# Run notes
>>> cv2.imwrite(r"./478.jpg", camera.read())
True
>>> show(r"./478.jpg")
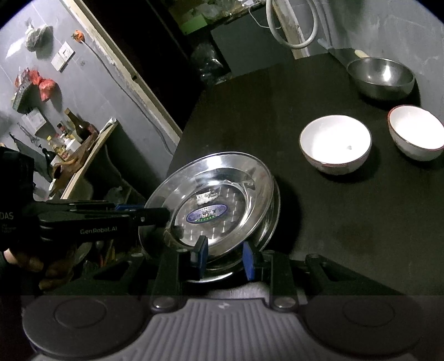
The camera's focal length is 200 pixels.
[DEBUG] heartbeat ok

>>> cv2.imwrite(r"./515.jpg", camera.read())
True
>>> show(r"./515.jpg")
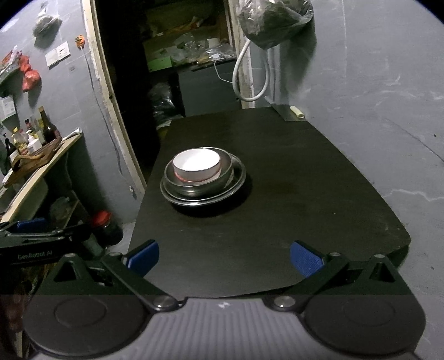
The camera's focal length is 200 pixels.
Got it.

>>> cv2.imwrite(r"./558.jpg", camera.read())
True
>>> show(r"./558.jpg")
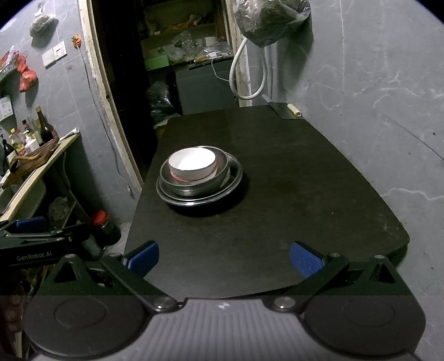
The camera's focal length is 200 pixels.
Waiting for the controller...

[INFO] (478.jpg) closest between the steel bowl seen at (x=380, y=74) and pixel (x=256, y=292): pixel (x=256, y=292)
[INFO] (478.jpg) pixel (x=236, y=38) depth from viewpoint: 86.6 cm
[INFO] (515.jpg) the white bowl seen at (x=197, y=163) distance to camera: 33.8 cm
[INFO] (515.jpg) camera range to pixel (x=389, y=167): 28.7 cm
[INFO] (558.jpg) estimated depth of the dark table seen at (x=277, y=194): 35.0 cm
